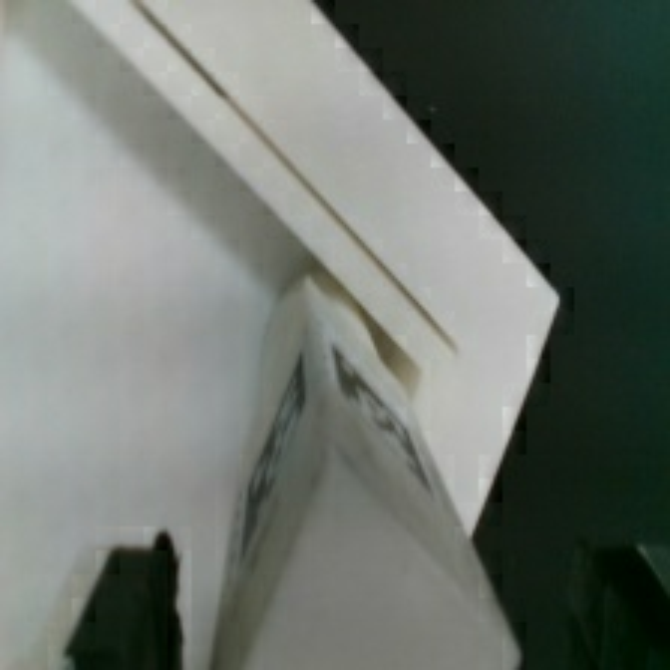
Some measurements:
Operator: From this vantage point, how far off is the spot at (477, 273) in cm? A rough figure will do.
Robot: 12
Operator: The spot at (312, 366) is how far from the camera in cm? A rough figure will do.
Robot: 8
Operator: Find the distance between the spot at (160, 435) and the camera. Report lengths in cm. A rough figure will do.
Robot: 15
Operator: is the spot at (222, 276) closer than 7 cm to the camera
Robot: no
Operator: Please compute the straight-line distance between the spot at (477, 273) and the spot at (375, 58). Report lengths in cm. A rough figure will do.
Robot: 5
